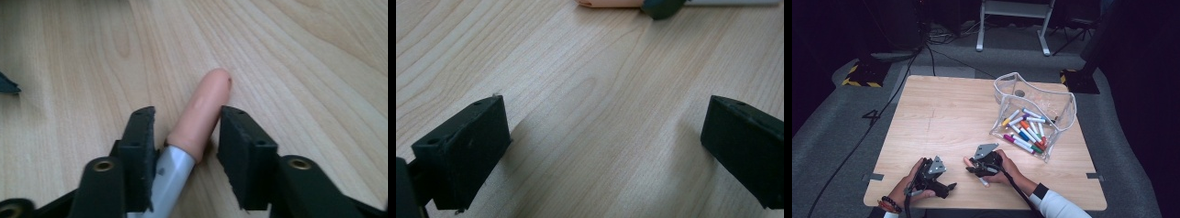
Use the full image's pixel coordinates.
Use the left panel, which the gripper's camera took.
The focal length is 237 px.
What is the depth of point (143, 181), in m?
0.07
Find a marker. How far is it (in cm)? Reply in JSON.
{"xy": [201, 110], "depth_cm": 9.4}
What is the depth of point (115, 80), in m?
0.13
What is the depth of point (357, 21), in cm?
14.7
